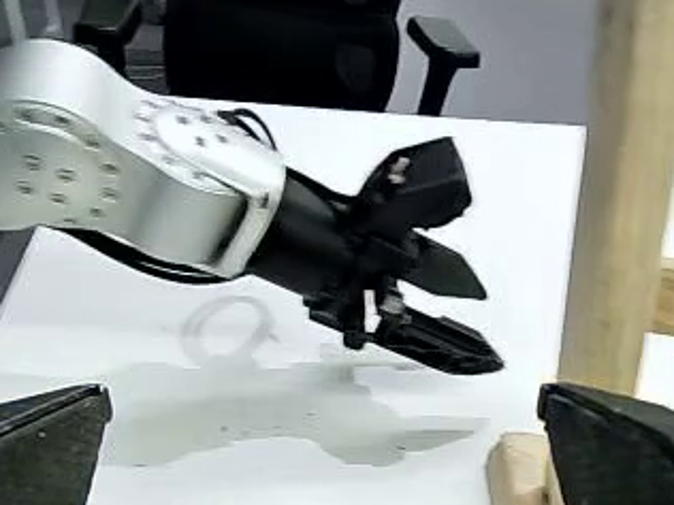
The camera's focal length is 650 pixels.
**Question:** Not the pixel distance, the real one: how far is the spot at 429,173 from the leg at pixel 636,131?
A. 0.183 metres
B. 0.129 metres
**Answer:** B.

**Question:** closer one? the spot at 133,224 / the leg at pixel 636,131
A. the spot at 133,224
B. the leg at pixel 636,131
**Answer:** B.

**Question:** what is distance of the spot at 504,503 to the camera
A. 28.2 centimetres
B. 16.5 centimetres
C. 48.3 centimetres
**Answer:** A.

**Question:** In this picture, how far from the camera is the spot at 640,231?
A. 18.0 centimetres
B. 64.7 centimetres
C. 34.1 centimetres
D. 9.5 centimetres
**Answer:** A.

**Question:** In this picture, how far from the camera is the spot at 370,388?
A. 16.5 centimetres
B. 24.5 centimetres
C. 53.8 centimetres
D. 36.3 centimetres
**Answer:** D.

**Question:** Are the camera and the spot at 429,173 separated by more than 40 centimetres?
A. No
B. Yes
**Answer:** A.

